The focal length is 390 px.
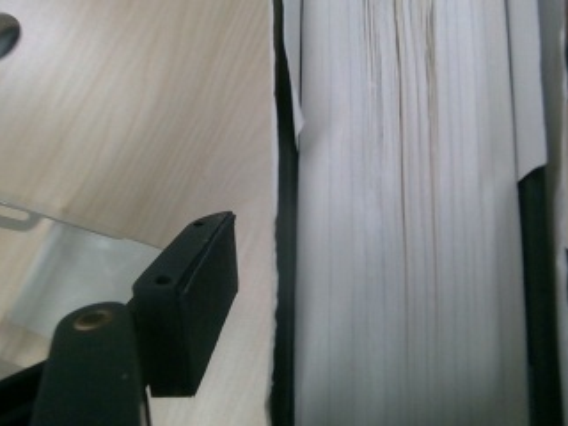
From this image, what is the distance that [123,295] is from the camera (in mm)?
285

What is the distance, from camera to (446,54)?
71mm

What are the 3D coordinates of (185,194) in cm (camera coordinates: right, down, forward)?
(-7.3, -1.4, 29.6)

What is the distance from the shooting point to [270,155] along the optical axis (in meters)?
0.292

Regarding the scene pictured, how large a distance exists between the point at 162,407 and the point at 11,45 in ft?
1.085

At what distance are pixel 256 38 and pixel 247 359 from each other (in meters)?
0.248

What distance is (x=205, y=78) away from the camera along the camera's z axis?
1.033ft

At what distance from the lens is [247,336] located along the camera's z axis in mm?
265

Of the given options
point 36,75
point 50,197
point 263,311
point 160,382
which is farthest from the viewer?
point 36,75

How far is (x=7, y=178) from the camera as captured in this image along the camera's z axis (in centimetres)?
32.2

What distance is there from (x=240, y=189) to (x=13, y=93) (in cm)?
21.5

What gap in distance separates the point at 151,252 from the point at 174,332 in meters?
0.229

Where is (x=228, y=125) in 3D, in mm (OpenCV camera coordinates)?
(-42, -68, 303)

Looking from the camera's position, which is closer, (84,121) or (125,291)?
(125,291)

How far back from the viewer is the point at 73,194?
0.310m

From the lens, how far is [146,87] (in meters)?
0.321

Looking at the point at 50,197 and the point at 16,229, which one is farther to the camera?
the point at 50,197
